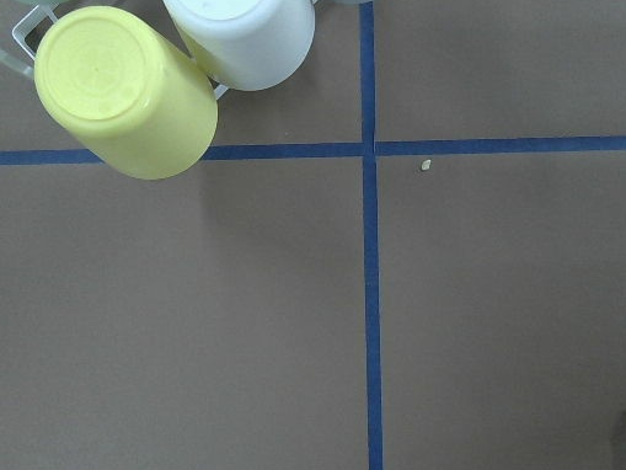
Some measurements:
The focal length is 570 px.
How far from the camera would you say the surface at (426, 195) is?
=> around 39.4 cm
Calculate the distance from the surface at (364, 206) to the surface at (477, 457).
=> around 18.9 cm
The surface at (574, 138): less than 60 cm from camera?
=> yep
